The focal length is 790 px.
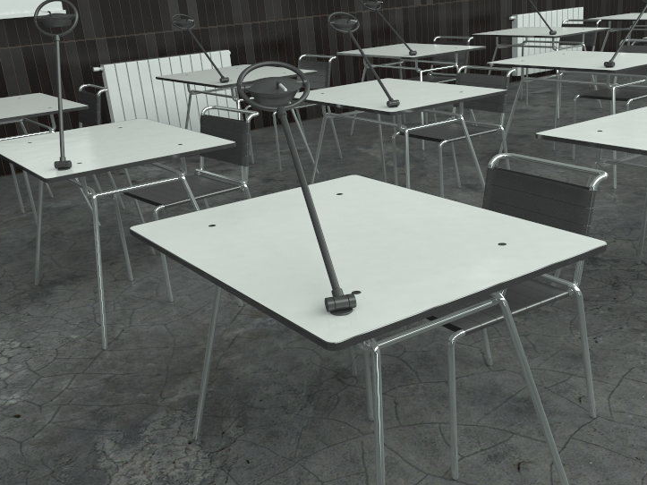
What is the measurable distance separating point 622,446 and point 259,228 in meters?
1.11

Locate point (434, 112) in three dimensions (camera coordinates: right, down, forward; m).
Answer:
(0.54, -0.63, 3.84)

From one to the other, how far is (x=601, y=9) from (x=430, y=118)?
357cm

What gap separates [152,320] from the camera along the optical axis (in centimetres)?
308

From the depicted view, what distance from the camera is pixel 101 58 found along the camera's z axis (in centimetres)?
595

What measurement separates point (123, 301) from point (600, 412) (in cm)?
194

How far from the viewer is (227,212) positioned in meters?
2.04

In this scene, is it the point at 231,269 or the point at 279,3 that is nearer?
the point at 231,269

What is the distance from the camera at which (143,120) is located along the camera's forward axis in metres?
3.57

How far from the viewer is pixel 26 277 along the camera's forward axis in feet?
12.0

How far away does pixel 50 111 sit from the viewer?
13.3 feet

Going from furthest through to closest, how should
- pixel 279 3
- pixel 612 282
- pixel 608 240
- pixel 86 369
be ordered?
pixel 279 3, pixel 608 240, pixel 612 282, pixel 86 369

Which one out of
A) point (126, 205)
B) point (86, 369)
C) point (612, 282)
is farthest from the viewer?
point (126, 205)

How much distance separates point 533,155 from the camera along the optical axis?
5.19 meters

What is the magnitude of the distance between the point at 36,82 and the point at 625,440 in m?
4.92

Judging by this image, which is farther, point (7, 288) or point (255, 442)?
point (7, 288)

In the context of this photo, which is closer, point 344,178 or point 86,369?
point 344,178

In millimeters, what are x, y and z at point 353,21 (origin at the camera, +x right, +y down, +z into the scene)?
(137, -1023, 3669)

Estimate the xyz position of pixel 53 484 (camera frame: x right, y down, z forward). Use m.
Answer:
(-0.71, 0.64, 2.12)

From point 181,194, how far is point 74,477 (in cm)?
137

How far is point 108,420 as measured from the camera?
2404mm

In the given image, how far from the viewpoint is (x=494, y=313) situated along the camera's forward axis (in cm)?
192

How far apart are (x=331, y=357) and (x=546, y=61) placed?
2727 millimetres
